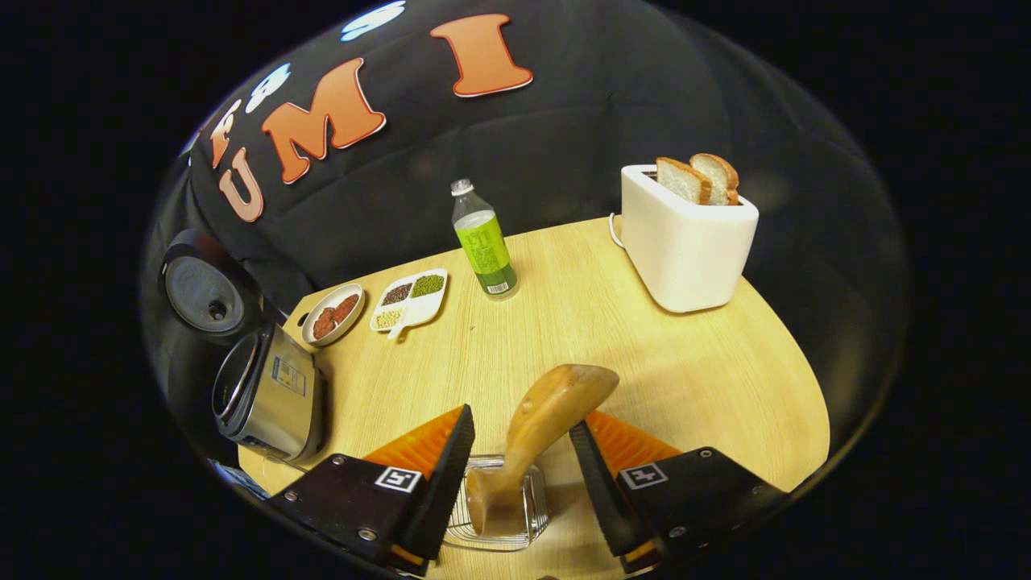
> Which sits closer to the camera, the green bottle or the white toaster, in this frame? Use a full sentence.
The green bottle and the white toaster differ in depth, and the closer of them is the white toaster.
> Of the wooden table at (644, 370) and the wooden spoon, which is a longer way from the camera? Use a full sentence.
In terms of distance to the camera, between the wooden table and the wooden spoon the larger belongs to the wooden table.
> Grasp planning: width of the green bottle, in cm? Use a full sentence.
The real width of the green bottle is roughly 5.6 cm.
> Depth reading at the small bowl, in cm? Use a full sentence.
By my estimate, the small bowl is 48.2 cm from the camera.
